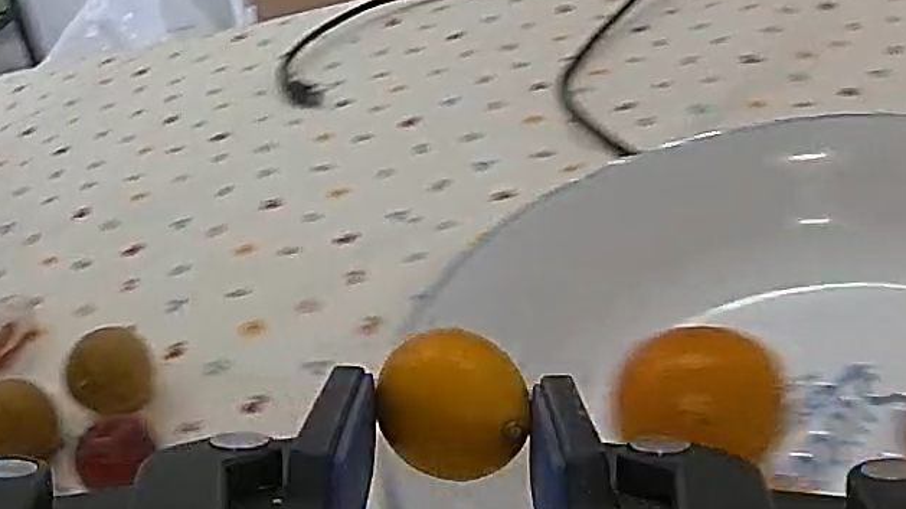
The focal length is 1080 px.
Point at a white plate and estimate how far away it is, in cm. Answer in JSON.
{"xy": [873, 250], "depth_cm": 28.3}
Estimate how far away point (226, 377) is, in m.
0.312
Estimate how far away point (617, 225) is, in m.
0.295
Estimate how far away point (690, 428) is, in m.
0.213
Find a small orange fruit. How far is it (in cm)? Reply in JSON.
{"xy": [705, 385], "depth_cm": 21.6}
